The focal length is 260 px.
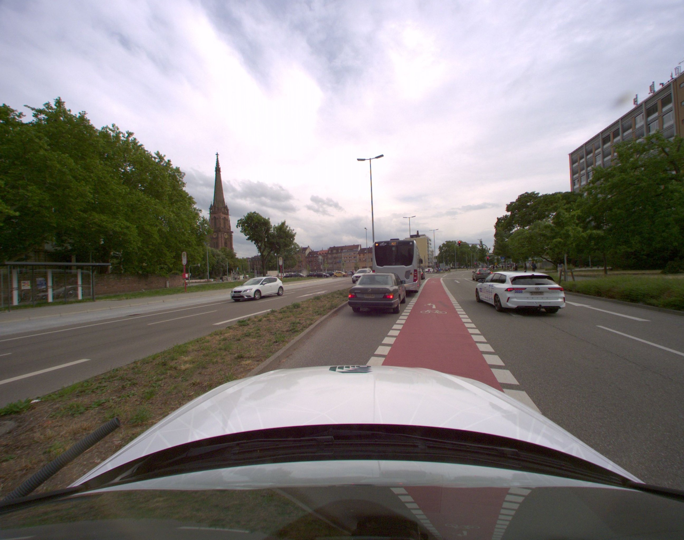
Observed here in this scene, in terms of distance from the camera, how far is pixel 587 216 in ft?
82.6

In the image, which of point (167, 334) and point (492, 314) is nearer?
point (167, 334)

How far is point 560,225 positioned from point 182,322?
21.1m

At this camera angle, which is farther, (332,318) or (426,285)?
(426,285)

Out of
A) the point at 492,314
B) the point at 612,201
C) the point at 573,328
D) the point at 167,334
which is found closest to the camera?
the point at 573,328

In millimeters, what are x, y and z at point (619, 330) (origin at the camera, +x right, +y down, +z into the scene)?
(6408, 1446, 6022)

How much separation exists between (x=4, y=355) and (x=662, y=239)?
34.2 m

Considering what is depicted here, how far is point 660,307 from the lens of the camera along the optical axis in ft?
27.7

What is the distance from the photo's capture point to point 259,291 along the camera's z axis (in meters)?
16.5

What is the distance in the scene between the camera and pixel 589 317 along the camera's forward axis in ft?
25.0

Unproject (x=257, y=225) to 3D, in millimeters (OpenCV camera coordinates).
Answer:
(-13999, -6689, 40138)

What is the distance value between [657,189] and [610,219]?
21.8 ft

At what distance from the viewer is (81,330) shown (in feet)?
29.3

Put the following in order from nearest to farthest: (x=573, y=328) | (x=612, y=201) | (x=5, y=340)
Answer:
(x=5, y=340), (x=573, y=328), (x=612, y=201)

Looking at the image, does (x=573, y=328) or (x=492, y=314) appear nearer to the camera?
(x=573, y=328)

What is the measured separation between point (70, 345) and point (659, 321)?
1545cm

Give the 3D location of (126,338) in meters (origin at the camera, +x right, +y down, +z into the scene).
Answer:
(-5.89, 1.86, 6.82)

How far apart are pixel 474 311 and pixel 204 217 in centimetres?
4922

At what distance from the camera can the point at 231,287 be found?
27376mm

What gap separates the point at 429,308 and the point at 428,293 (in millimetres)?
6335

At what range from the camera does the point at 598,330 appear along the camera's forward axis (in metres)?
6.02

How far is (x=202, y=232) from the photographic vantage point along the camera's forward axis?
45.8 meters

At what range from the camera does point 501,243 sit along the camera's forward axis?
2908 cm
